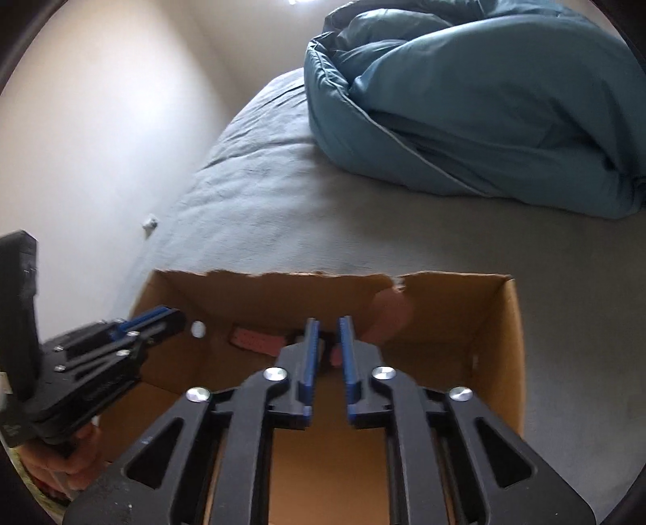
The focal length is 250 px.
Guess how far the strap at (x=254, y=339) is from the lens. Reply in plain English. It's about 23.4 cm away.
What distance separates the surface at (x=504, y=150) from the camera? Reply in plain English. I'd estimate 20.5 cm.
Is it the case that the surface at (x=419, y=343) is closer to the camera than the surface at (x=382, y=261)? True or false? True.
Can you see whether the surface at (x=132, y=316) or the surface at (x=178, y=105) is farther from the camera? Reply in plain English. The surface at (x=178, y=105) is farther.
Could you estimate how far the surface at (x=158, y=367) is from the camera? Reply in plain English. I'd say 19.6 cm.
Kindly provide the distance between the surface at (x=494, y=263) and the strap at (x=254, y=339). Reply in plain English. About 26.0 cm, straight-line.
